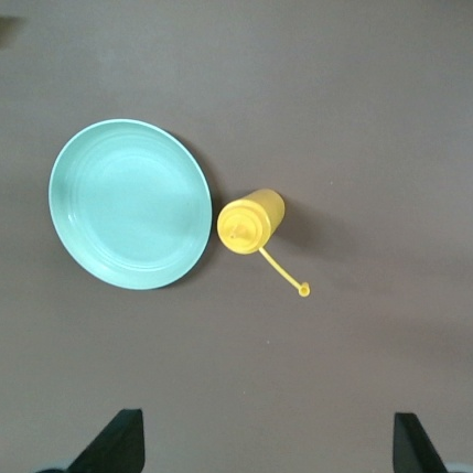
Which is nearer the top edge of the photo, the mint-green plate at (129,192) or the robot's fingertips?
The mint-green plate at (129,192) is nearer the top of the photo than the robot's fingertips.
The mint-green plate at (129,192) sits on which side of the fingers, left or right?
left
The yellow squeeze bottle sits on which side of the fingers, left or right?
left
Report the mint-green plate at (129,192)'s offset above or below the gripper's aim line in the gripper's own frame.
It's 108mm up.
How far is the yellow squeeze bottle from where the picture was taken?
It's roughly 363mm from the lens.
